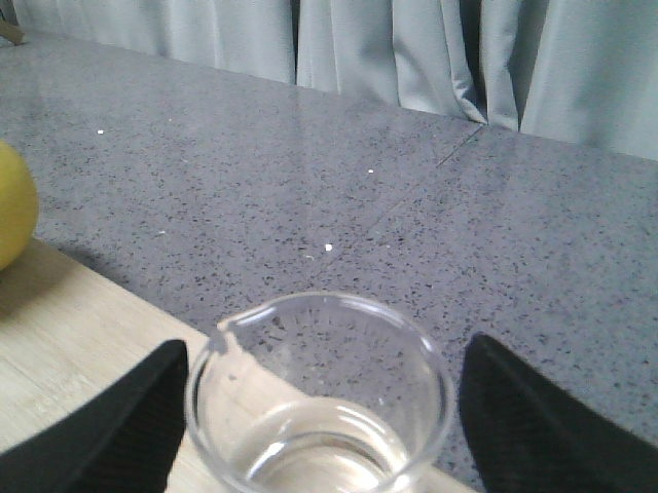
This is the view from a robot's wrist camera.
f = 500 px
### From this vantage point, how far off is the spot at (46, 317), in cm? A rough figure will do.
I'd estimate 19 cm.

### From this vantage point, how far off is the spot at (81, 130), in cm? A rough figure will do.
I'd estimate 41 cm.

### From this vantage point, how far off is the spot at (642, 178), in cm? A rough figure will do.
I'd estimate 35 cm.

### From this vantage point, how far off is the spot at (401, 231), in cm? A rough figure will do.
I'd estimate 29 cm.

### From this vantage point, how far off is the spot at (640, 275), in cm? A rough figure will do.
I'd estimate 25 cm.

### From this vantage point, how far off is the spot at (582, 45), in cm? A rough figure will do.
I'd estimate 37 cm.

